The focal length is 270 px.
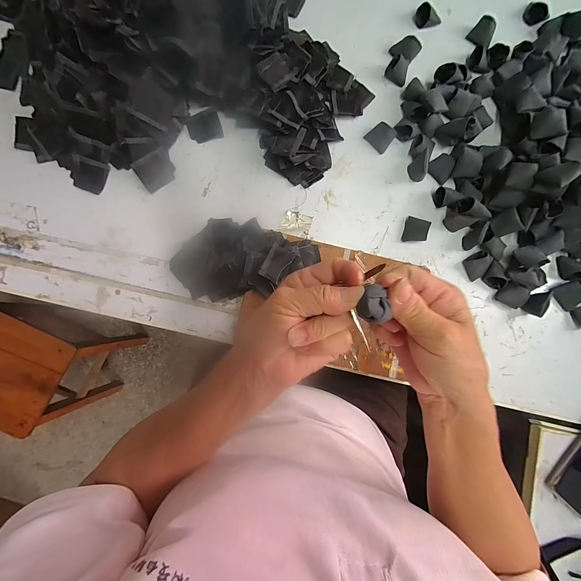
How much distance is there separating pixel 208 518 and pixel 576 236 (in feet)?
1.962

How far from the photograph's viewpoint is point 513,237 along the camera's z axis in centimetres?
45.0

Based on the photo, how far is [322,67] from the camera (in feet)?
1.447

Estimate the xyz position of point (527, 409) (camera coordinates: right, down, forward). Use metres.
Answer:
(0.370, 0.186, 0.420)

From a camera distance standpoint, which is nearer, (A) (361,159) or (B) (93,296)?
(B) (93,296)

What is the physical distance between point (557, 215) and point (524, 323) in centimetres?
17.1

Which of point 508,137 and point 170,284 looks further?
point 508,137

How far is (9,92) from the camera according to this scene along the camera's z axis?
0.430m

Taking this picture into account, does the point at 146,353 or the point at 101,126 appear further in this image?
the point at 146,353

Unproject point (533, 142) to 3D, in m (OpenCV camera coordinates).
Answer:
(0.365, -0.222, 0.405)

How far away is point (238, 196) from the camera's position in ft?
1.421

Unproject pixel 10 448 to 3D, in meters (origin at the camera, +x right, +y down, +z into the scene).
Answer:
(-1.243, 0.702, 1.197)

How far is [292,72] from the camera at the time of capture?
42.4 centimetres

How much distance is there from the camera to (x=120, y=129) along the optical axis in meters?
0.396

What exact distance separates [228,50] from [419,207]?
1.255ft

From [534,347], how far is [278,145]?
517 mm

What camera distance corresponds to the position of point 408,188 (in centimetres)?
45.4

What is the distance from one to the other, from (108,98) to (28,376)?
722 millimetres

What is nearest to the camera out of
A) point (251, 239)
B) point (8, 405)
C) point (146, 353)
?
point (251, 239)

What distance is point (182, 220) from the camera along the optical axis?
42.0cm

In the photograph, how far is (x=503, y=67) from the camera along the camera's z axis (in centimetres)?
45.9

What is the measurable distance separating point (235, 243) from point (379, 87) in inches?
14.73

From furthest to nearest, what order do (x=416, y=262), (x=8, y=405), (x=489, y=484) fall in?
(x=8, y=405), (x=416, y=262), (x=489, y=484)
